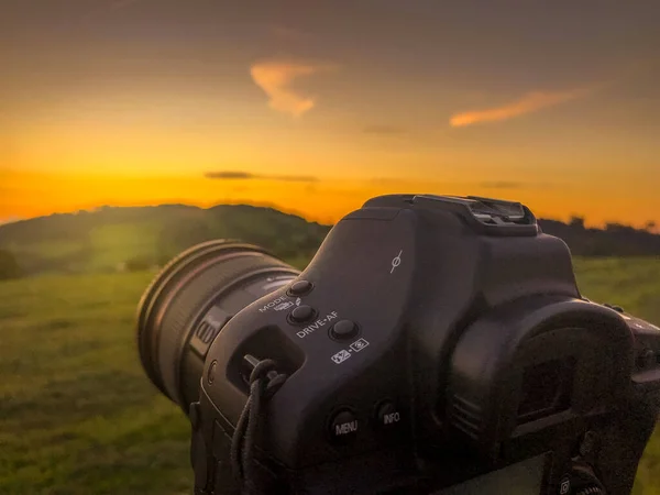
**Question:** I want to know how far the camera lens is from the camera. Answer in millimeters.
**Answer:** About 438 millimeters.

